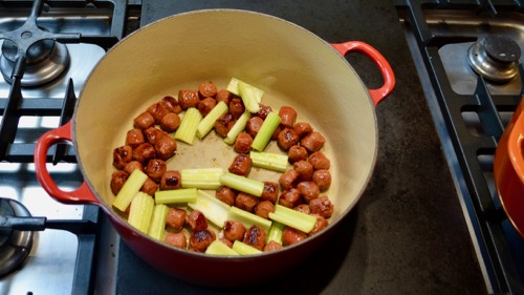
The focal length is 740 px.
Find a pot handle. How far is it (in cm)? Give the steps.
Pixel: (45, 174)
Opposite edges: (44, 133), (72, 203)
Size in the image = √((72 − 44)² + (203 − 133)²) = 75 px
True size ≈ 6.8 cm
Depth = focal length × true size ÷ size in the image = 740 × 6.8 ÷ 75 = 67.1 cm
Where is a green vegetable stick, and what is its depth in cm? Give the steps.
Pixel: (129, 190)
Opposite edges: (116, 208), (142, 172)
Size in the image = √((142 − 116)² + (208 − 172)²) = 44 px
True size ≈ 4.6 cm
Depth = focal length × true size ÷ size in the image = 740 × 4.6 ÷ 44 = 77.4 cm
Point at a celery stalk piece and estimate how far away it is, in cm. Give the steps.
Pixel: (292, 218)
Opposite edges: (269, 213), (313, 225)
Size in the image = √((313 − 269)² + (225 − 213)²) = 46 px
True size ≈ 4.7 cm
Depth = focal length × true size ÷ size in the image = 740 × 4.7 ÷ 46 = 75.6 cm
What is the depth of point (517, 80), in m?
0.888
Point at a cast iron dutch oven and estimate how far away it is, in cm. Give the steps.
Pixel: (217, 63)
Opposite edges: (38, 148), (390, 91)
Size in the image = √((390 − 38)² + (148 − 91)²) = 357 px
True size ≈ 39.1 cm
Depth = focal length × true size ÷ size in the image = 740 × 39.1 ÷ 357 = 81.0 cm
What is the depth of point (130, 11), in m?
0.903
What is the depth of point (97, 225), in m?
0.737
